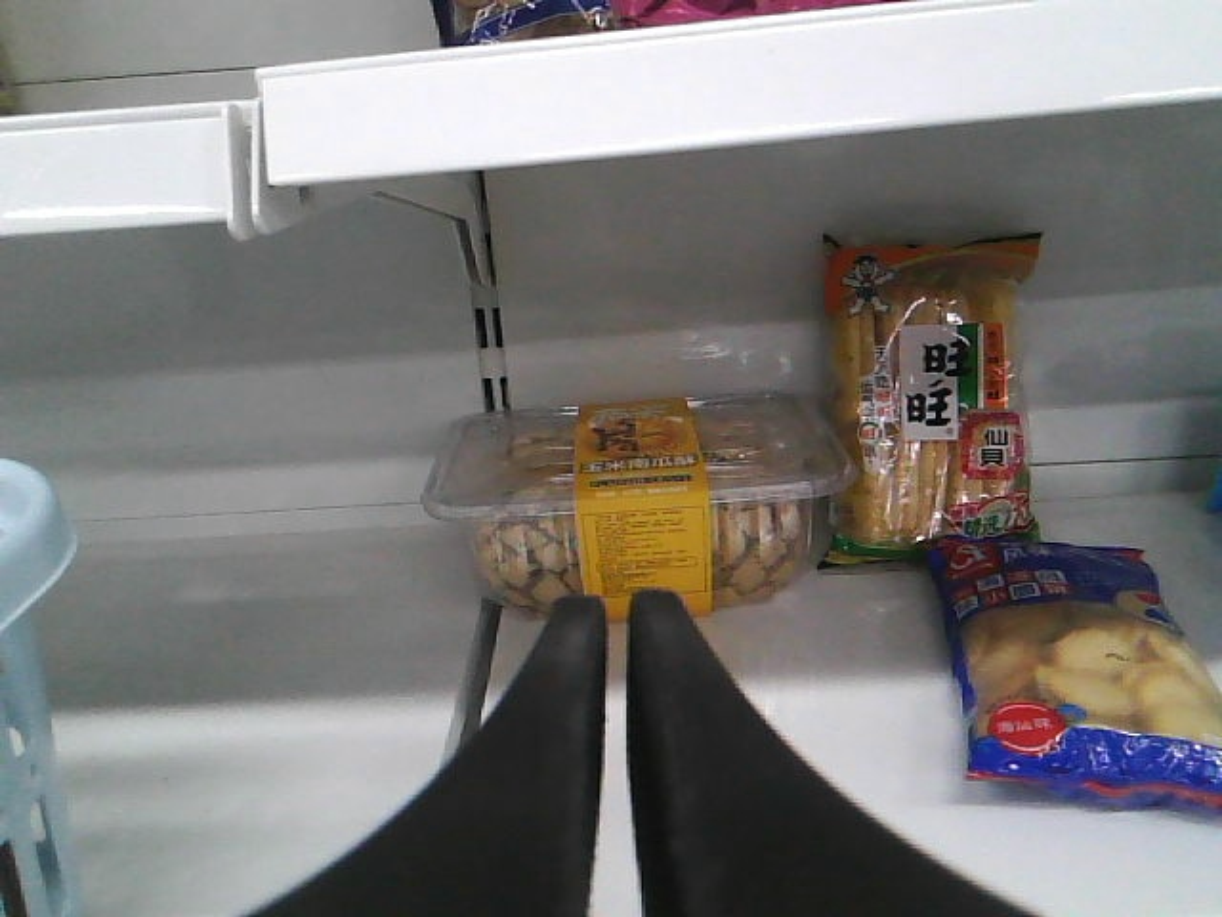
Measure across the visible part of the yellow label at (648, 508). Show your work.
Physical size ≈ 7.1 cm
Endpoints: (576, 513), (710, 504)
Apparent size = √((710 − 576)² + (513 − 504)²) = 134 px
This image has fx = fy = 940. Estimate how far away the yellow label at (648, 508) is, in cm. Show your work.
Distance from the camera = focal length × physical size / apparent size = 940 × 7.1 / 134 = 49.8 cm
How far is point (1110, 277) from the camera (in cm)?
60.8
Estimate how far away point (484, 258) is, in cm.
61.0
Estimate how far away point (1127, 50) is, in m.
0.235
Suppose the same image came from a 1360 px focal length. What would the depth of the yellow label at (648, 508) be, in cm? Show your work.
Distance from the camera = focal length × physical size / apparent size = 1360 × 7.1 / 134 = 72.1 cm
